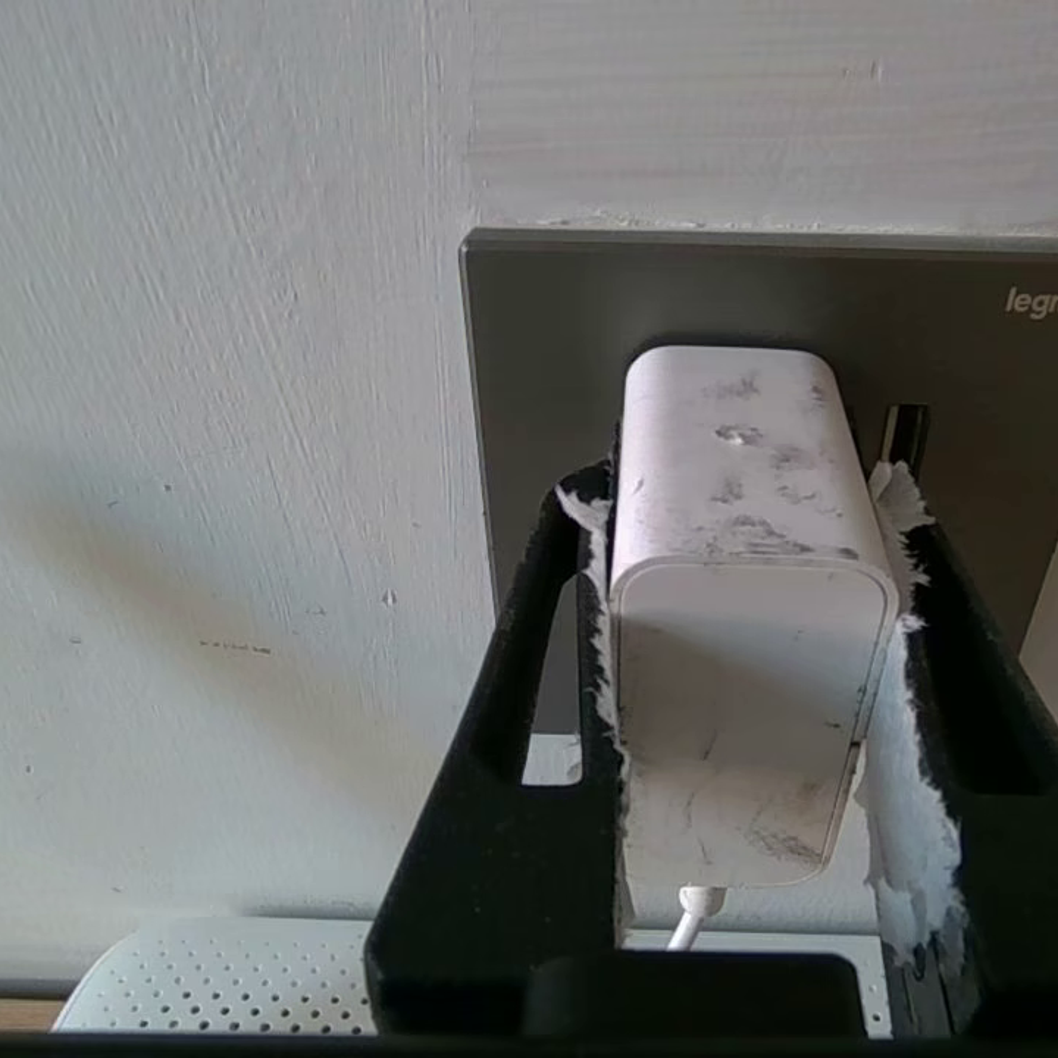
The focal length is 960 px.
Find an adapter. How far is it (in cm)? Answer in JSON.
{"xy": [741, 632], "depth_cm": 10.0}
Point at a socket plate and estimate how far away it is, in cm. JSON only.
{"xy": [1029, 425], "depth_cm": 14.4}
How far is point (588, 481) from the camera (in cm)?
12.7
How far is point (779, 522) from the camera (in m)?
0.102
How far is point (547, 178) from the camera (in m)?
0.132
